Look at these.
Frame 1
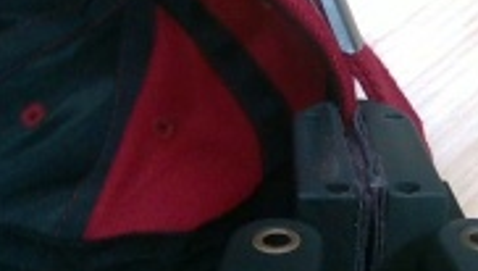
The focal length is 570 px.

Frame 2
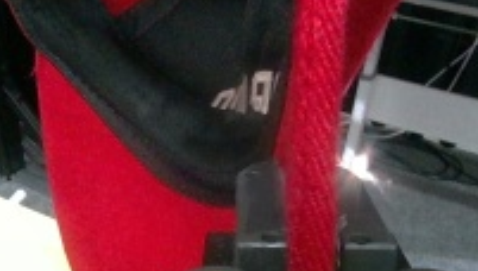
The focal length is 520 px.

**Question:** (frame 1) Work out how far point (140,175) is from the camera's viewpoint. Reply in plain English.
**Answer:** Point (140,175) has a depth from the camera of 18.6 centimetres.

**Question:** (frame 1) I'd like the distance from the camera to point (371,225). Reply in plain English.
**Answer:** The depth of point (371,225) is 8.3 centimetres.

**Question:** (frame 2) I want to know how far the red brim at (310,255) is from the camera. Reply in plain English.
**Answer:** Looking through the camera, the red brim at (310,255) is about 7.5 centimetres away.

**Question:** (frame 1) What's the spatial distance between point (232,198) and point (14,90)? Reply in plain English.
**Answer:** The real-world distance between point (232,198) and point (14,90) is approximately 8.4 centimetres.

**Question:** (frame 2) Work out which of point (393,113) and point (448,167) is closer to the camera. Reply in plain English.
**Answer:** Looking at point (393,113) and point (448,167), the camera sits closer to point (393,113).

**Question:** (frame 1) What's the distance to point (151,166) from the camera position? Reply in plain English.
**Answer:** Point (151,166) has a depth from the camera of 18.7 centimetres.

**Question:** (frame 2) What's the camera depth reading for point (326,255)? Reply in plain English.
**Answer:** Looking through the camera, point (326,255) is about 7.5 centimetres away.

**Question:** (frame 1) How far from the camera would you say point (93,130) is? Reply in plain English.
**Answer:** Point (93,130) sits 19.3 centimetres from the camera.

